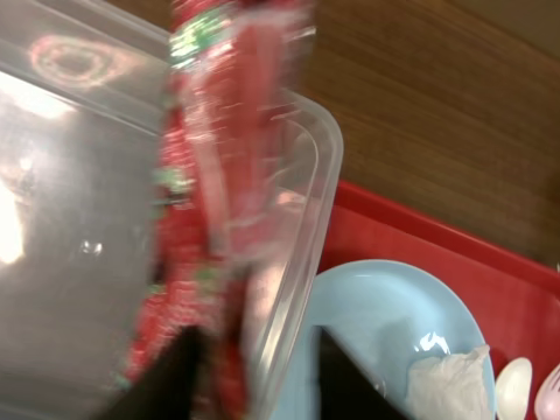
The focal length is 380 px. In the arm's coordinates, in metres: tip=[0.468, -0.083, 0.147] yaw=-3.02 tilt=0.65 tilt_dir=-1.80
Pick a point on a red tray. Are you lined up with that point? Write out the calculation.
Red tray: at (530, 307)
Where the gripper would land if it went straight down: (194, 298)
Error right in the image ≈ 0.277 m
Error up in the image ≈ -0.011 m
Image right, in the arm's axes = (cos(yaw), sin(yaw)) = (cos(-3.02), sin(-3.02)) = (-0.993, -0.121)
Image up, in the arm's axes = (-sin(yaw), cos(yaw)) = (0.121, -0.993)
Move = error right · image right + error up · image up = 0.277 · (-0.993, -0.121) + (-0.011) · (0.121, -0.993) = (-0.276, -0.023) m
Target = tip + move = (0.468, -0.083) + (-0.276, -0.023) = (0.192, -0.106) m
Length of the move = √((-0.276)² + (-0.023)²) = 0.277 m
Lined up (within 0.02 m)? 0.277 ≥ 0.02, so no
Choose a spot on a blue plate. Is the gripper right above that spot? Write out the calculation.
Blue plate: at (398, 319)
Where the gripper would land if it went straight down: (194, 298)
Error right in the image ≈ 0.145 m
Error up in the image ≈ -0.016 m
Image right, in the arm's axes = (cos(yaw), sin(yaw)) = (cos(-3.02), sin(-3.02)) = (-0.993, -0.121)
Image up, in the arm's axes = (-sin(yaw), cos(yaw)) = (0.121, -0.993)
Move = error right · image right + error up · image up = 0.145 · (-0.993, -0.121) + (-0.016) · (0.121, -0.993) = (-0.146, -0.002) m
Target = tip + move = (0.468, -0.083) + (-0.146, -0.002) = (0.322, -0.085) m
Length of the move = √((-0.146)² + (-0.002)²) = 0.146 m
Lined up (within 0.02 m)? 0.146 ≥ 0.02, so no
